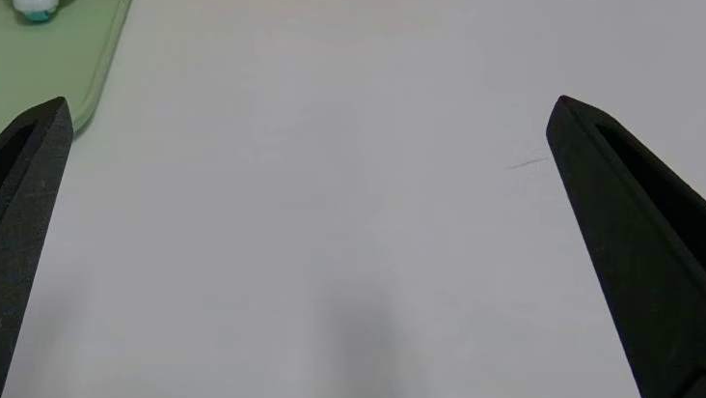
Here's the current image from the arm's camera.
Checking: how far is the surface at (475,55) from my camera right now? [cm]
Approx. 33.7cm.
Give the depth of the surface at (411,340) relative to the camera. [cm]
Approx. 21.7cm.
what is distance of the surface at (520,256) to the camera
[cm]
Approx. 24.9cm.
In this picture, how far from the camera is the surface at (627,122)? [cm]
Approx. 31.5cm.
